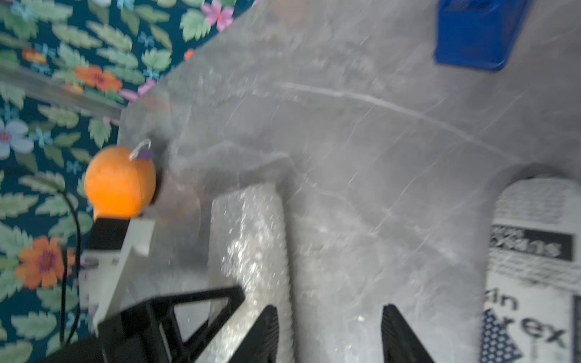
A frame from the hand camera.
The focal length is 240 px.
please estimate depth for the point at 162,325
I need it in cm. 21.0
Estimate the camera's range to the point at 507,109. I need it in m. 0.181
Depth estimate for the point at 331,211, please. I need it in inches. 10.7
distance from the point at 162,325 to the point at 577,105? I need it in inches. 14.2
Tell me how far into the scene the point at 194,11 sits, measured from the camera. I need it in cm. 49.5
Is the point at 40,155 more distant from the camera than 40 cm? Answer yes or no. yes
